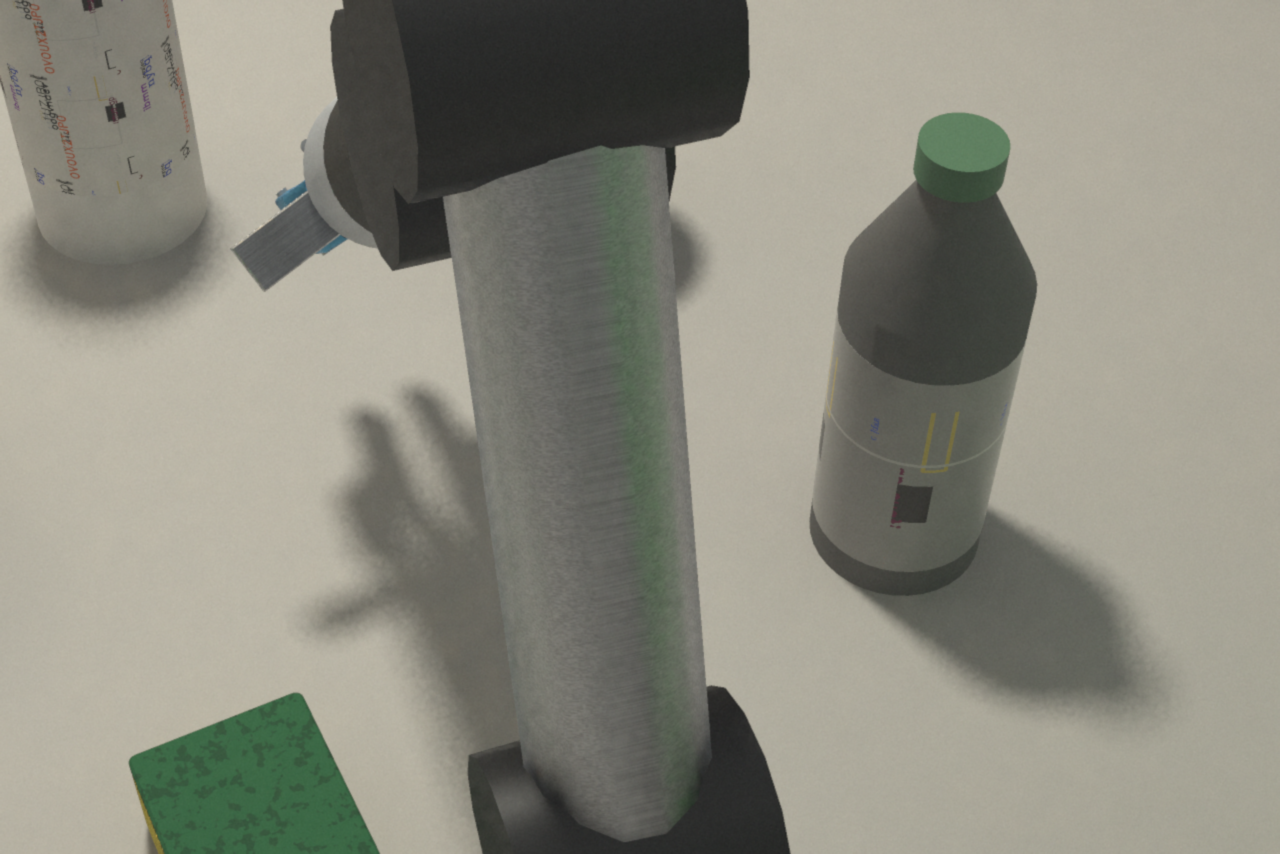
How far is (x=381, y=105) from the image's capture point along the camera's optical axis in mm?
441

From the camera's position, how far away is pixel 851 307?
2.281ft

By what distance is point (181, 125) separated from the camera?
871 millimetres

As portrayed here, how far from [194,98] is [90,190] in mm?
127

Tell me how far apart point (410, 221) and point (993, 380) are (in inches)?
10.75

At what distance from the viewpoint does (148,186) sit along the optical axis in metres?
0.87

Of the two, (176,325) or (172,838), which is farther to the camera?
(176,325)

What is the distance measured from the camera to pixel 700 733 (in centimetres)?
53.3

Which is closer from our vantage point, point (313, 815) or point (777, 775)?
point (313, 815)

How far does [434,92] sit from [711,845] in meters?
0.23

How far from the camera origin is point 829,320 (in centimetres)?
88.1

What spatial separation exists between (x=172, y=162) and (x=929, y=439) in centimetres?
36.4

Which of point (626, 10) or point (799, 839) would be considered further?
point (799, 839)

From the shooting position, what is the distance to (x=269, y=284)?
692 millimetres

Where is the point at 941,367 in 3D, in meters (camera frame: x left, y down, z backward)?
(-0.102, -0.020, -0.687)

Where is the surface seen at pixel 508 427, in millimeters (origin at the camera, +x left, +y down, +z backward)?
(31, 0, -471)

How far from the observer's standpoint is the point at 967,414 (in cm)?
70.7
